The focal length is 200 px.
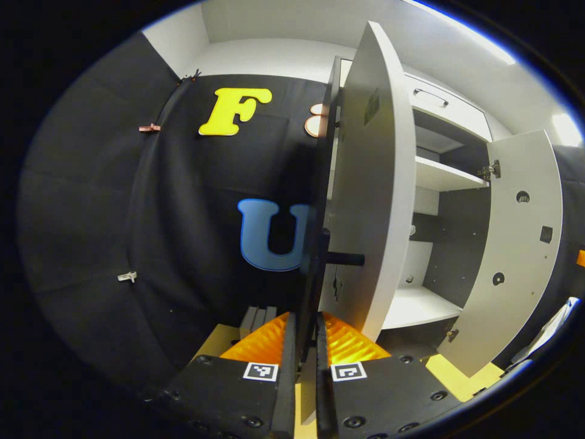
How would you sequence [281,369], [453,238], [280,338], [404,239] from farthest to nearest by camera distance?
[453,238]
[404,239]
[280,338]
[281,369]

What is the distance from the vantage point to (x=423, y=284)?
24.03 inches

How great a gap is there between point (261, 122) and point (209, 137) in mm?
216

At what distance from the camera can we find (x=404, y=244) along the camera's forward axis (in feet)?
0.40

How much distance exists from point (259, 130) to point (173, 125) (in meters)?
0.39

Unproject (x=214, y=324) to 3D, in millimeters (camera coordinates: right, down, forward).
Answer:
(-361, 528, 710)

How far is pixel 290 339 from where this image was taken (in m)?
0.09

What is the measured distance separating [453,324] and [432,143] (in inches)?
27.73

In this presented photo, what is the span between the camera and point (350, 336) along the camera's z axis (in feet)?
0.30

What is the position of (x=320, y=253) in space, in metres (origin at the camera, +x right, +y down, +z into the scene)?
(0.017, 0.024, 0.118)

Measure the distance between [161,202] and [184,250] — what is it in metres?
0.24

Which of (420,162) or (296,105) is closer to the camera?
(420,162)

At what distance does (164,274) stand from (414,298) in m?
0.97

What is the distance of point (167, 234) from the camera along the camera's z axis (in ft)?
2.18

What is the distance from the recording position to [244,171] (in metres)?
0.69

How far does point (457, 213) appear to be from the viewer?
1.591 ft

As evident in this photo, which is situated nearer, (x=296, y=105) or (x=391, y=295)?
(x=391, y=295)

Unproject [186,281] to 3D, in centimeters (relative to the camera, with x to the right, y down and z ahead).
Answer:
(-44.2, 28.6, 68.6)

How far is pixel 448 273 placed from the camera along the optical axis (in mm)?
485

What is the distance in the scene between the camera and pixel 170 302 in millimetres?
677

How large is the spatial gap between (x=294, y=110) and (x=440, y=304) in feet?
3.19

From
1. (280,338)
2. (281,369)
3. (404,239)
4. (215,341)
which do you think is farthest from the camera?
(215,341)
